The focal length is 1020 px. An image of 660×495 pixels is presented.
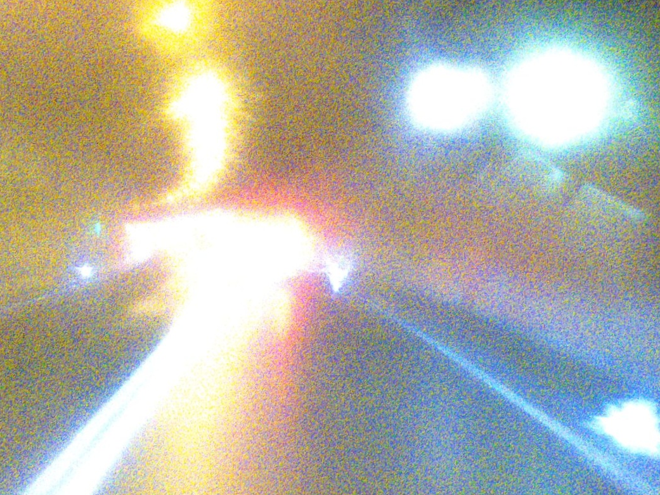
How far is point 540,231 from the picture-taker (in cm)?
1494

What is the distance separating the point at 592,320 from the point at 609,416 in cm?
424

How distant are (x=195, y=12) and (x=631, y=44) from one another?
9.18 meters

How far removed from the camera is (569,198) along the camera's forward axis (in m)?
14.3

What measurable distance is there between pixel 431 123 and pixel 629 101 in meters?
8.76

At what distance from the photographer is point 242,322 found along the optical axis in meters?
29.2

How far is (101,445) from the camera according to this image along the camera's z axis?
7.51 m

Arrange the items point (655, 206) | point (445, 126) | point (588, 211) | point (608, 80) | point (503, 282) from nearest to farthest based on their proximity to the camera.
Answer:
point (655, 206) → point (608, 80) → point (588, 211) → point (503, 282) → point (445, 126)

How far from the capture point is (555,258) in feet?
46.4

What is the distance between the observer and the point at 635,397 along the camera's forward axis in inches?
348

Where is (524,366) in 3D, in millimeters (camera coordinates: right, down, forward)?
(2037, 1180, 10777)

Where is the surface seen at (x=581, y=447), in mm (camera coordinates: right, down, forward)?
(1841, 1391, 7563)

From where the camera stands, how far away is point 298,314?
1156 inches

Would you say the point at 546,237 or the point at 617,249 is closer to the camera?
the point at 617,249

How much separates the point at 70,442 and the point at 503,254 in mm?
11359

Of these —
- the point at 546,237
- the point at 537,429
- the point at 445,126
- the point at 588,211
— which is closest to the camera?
the point at 537,429

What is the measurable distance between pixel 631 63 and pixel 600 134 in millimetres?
1421

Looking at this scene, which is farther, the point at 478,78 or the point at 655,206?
the point at 478,78

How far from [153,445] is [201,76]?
16.8m

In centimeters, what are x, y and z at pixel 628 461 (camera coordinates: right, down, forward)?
(205, 139, 709)

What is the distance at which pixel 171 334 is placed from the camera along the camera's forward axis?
1457 cm

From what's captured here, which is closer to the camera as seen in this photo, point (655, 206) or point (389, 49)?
point (389, 49)

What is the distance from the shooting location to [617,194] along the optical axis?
38.8ft
